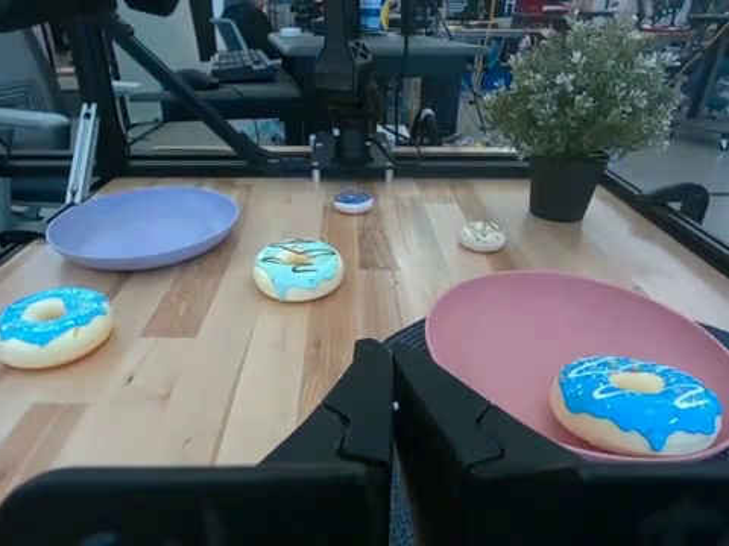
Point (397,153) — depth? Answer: roughly 77.9 centimeters
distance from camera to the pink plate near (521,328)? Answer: roughly 38.0 centimeters
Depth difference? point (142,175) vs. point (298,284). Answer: roughly 31.4 centimeters
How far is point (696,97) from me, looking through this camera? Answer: roughly 378.4 centimeters
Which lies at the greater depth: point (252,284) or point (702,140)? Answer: point (702,140)
